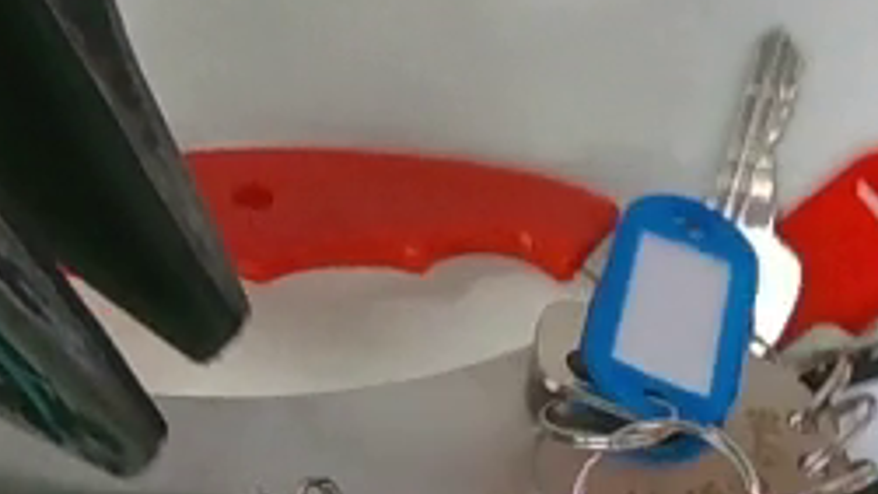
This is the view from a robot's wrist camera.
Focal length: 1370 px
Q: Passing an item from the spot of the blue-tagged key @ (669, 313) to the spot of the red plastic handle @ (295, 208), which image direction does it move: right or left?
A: Left.
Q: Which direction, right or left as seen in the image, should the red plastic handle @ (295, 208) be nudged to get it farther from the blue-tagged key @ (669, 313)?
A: Left.
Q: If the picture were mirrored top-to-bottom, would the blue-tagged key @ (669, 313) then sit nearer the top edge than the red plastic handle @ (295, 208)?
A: Yes.
